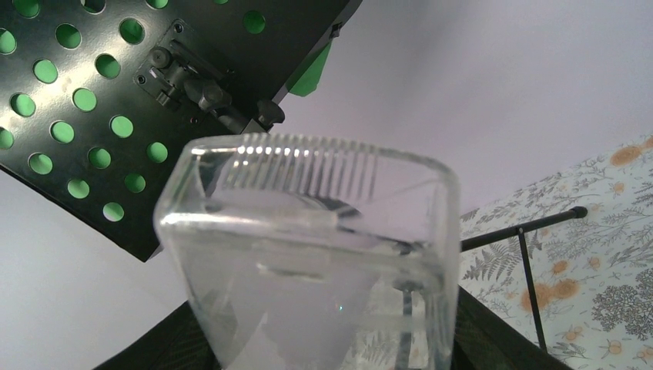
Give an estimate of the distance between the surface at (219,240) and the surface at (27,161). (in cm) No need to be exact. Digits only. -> 41
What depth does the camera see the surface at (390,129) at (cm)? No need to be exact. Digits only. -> 71
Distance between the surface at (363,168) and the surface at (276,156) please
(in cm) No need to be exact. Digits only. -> 2
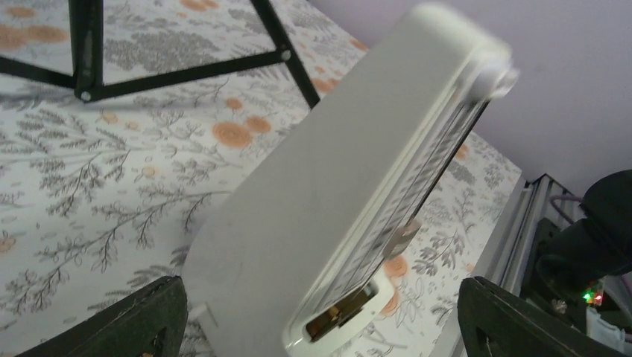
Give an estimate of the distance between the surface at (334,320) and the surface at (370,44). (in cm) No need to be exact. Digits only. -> 76
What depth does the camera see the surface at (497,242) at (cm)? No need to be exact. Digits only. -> 41
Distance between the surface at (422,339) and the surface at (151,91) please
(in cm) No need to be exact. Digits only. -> 34
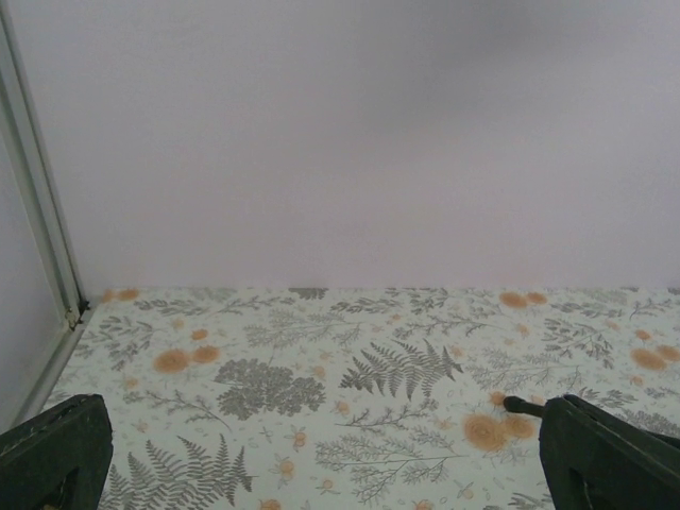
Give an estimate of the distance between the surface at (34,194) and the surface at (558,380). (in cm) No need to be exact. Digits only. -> 68
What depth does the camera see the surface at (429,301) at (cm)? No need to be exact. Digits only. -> 69
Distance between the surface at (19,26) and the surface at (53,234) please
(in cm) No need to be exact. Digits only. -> 25
